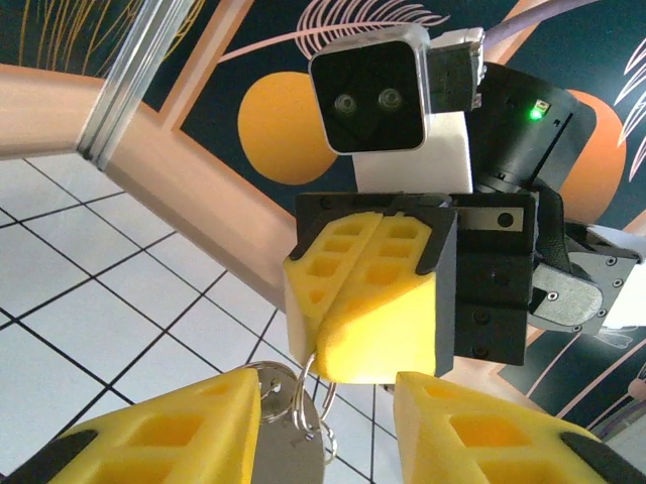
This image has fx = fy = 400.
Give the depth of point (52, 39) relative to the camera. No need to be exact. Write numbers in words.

Four hundred eighty-four millimetres.

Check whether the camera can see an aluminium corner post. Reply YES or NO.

YES.

